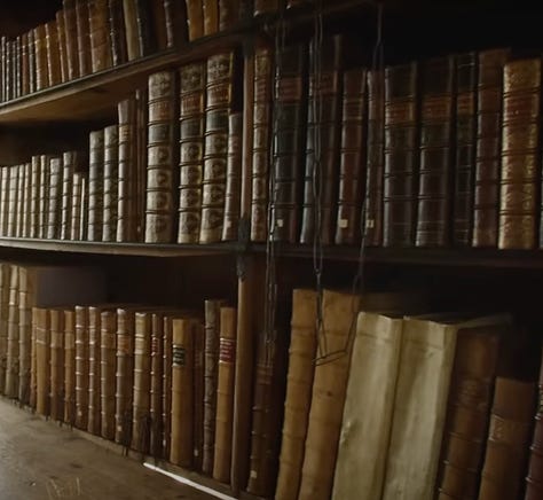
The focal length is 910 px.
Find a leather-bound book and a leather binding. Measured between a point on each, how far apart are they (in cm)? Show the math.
Leather-bound book: pixel (322, 142), depth ~ 160.8 cm
Leather binding: pixel (290, 139), depth ~ 164.3 cm
Offset in the image plane ~ 5.7 cm
Depth offset = 164.3 - 160.8 = 3.5 cm
Straight-line distance = sqrt(offset in the image plane**2 + depth offset**2) = sqrt(5.7**2 + 3.5**2) = 6.7 cm
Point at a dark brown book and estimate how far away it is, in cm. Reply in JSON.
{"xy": [488, 147], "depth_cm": 145.0}
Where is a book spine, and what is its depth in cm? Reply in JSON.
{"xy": [260, 145], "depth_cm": 168.8}
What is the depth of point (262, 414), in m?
1.689
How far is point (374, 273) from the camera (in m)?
1.838
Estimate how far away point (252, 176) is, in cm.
170.2
